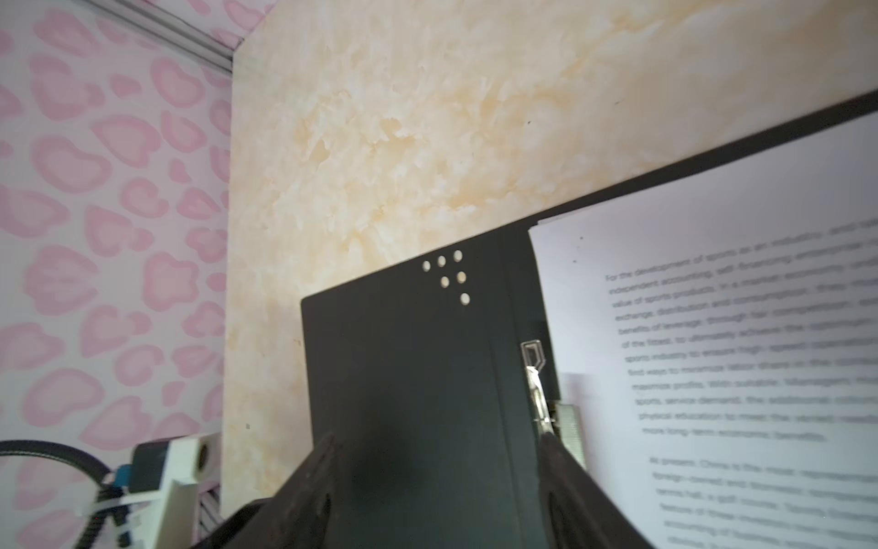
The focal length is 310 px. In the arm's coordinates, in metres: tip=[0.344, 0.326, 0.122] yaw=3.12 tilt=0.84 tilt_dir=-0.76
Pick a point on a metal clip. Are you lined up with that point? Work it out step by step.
Metal clip: at (536, 394)
Where the gripper would land if lowered straight down: (549, 377)
Error right in the picture ≈ -0.008 m
Error up in the picture ≈ -0.010 m
Picture right, in the arm's axes = (cos(yaw), sin(yaw)) = (cos(3.12), sin(3.12)) = (-1.000, 0.022)
Picture up, in the arm's axes = (-sin(yaw), cos(yaw)) = (-0.022, -1.000)
Move = error right × picture right + error up × picture up = -0.008 × (-1.000, 0.022) + (-0.010) × (-0.022, -1.000) = (0.008, 0.010) m
Goal = tip + move = (0.344, 0.326) + (0.008, 0.010) = (0.352, 0.336) m
Length of the move = √(0.008² + 0.010²) = 0.013 m
Lined up (within 0.02 m)? 0.013 < 0.02, so yes
